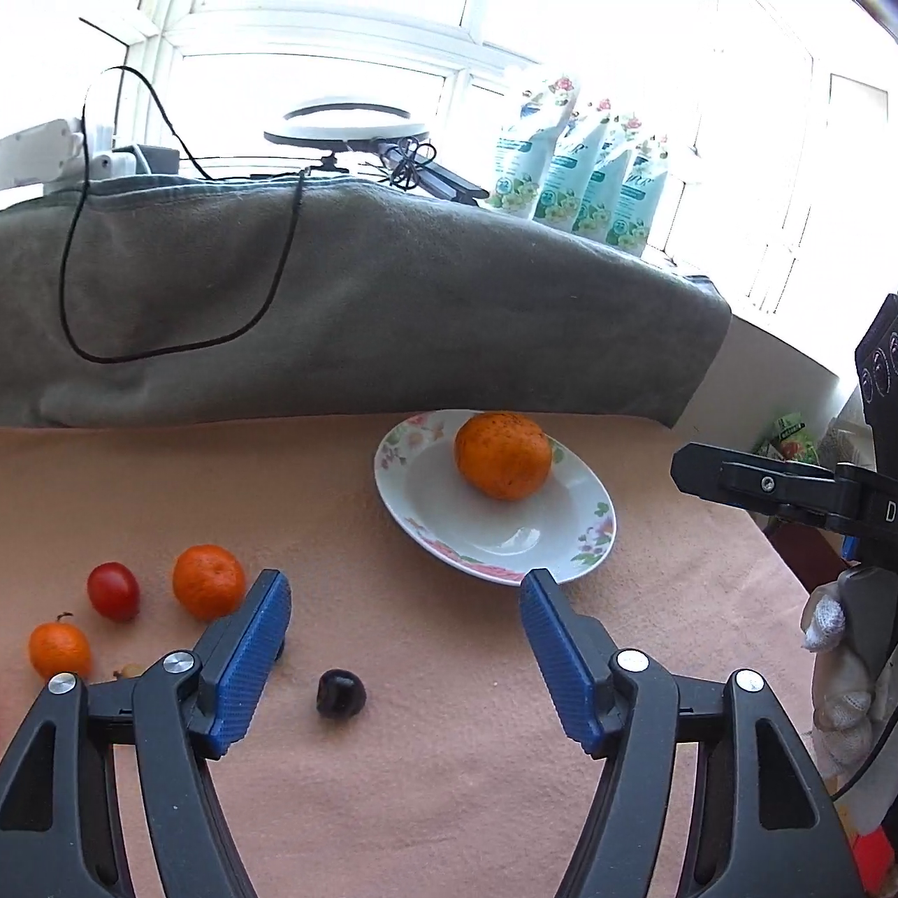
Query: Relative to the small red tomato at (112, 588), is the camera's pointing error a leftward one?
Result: No
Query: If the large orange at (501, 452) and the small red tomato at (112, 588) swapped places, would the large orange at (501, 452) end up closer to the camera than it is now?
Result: Yes
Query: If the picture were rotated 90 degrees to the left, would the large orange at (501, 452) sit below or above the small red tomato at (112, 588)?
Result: Above
